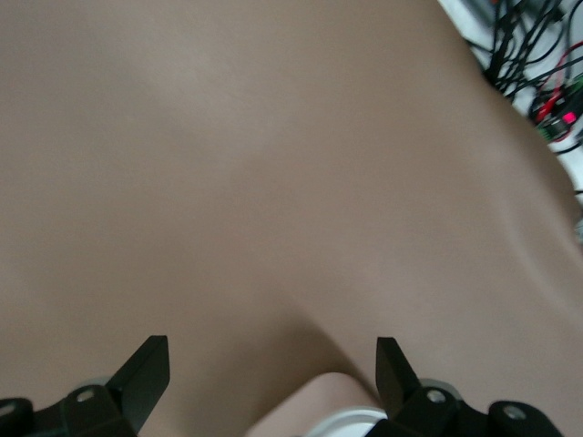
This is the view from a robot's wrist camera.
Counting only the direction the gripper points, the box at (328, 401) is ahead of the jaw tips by 229 millimetres.
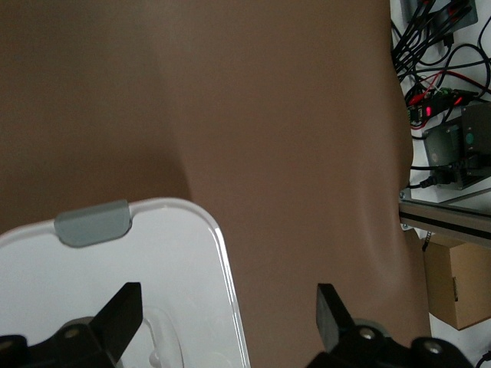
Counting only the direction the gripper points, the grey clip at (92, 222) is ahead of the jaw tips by 113 millimetres.
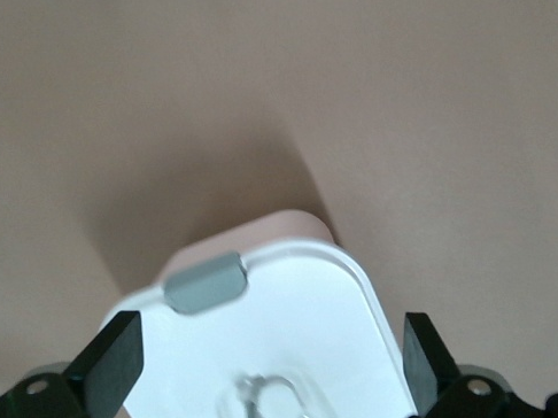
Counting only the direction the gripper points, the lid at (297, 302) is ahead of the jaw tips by 183 millimetres.
